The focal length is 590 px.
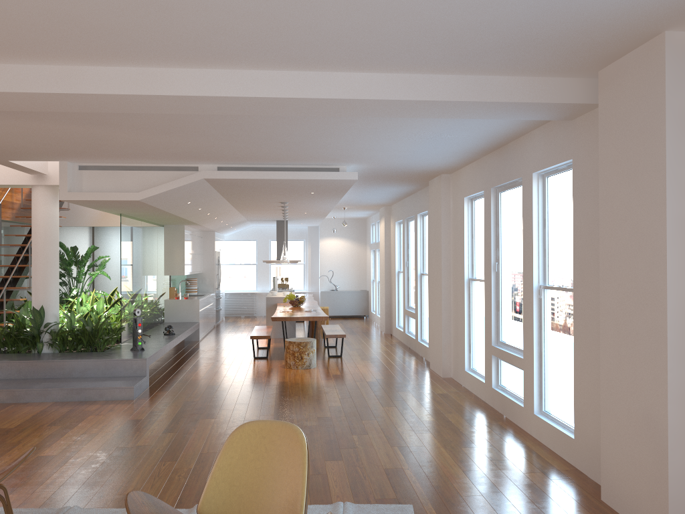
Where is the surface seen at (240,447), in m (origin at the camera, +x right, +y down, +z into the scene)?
(-0.52, 0.97, 3.03)

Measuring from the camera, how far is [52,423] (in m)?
5.76

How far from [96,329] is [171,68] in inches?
201

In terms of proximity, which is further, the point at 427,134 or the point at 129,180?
the point at 129,180

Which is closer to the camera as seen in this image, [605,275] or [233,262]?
[605,275]

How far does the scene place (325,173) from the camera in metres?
7.01

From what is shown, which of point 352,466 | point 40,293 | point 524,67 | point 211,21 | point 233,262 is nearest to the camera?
point 211,21

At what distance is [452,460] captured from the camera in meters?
4.65

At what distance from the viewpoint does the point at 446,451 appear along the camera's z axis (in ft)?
16.0

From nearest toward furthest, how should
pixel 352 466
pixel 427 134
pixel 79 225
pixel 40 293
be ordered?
pixel 352 466 → pixel 427 134 → pixel 40 293 → pixel 79 225

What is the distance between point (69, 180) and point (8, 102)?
9.94ft

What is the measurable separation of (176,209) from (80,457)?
4.45m

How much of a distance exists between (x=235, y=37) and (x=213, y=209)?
22.7 feet

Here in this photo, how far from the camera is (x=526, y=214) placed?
5394mm

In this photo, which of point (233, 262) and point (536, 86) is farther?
point (233, 262)

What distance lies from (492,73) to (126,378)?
554cm

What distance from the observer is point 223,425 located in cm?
566

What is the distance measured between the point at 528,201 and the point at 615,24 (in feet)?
7.72

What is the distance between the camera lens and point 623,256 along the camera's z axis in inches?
142

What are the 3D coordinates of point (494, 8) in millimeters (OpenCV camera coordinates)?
(743, -1214, 2898)

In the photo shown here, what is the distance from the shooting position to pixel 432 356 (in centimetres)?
843

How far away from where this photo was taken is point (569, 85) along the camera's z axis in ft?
13.2

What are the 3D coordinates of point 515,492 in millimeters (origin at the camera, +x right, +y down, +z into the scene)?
(1167, 1587, 4003)
